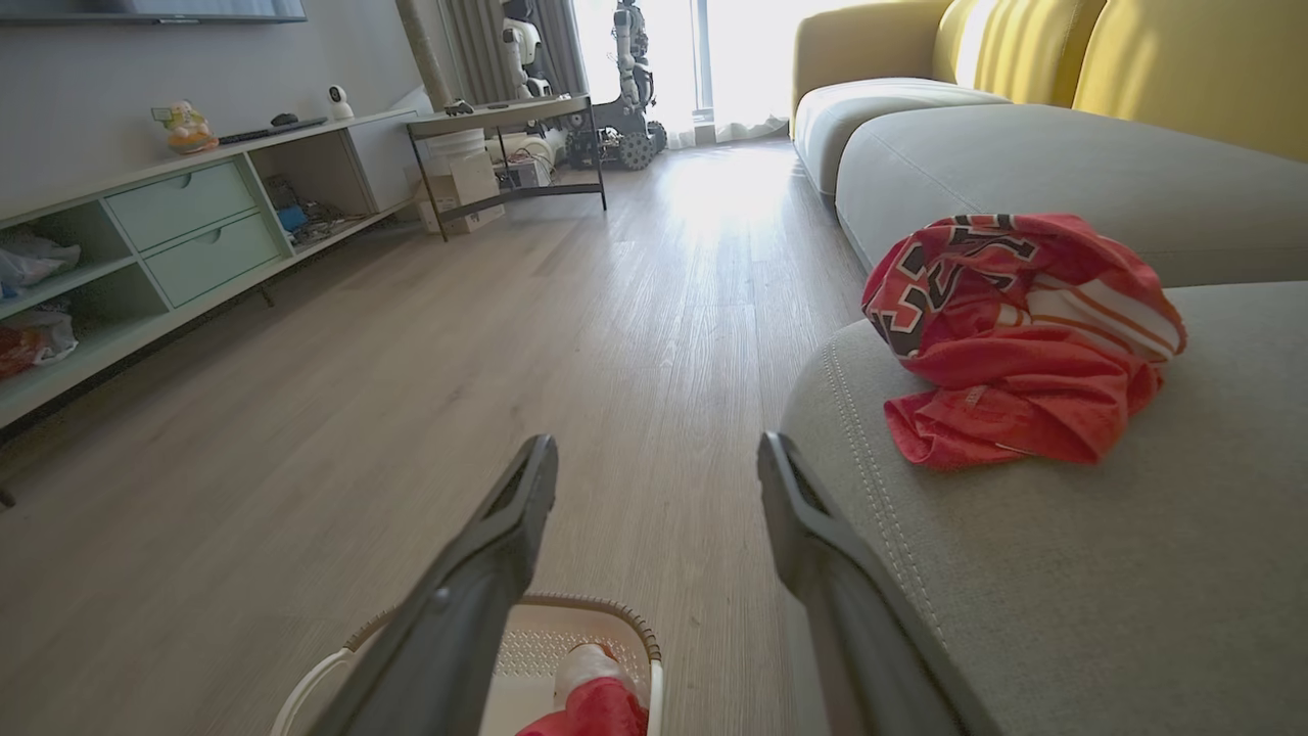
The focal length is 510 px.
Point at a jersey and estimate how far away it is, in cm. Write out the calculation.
Location: (1013, 327)
Endpoints: (1019, 214), (1032, 456)
Size in the image = √((1032 − 1019)² + (456 − 214)²) = 242 px
True size ≈ 13.3 cm
Distance = focal length × true size / size in the image = 510 × 13.3 / 242 = 28.0 cm
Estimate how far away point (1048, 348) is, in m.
0.270
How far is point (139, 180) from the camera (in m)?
1.265
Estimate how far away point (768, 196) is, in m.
2.283
